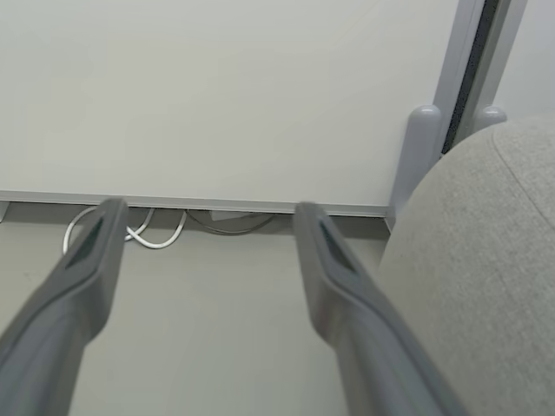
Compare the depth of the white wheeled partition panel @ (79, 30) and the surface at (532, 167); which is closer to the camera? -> surface at (532, 167)
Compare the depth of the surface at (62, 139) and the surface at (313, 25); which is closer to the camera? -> surface at (313, 25)
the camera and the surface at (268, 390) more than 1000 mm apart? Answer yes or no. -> no
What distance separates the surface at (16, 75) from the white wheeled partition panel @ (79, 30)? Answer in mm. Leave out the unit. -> 120
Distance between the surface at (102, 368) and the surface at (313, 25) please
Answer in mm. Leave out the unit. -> 496
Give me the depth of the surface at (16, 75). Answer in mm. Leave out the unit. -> 541
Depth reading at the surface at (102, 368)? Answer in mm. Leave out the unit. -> 505
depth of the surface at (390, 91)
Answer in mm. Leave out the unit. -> 576
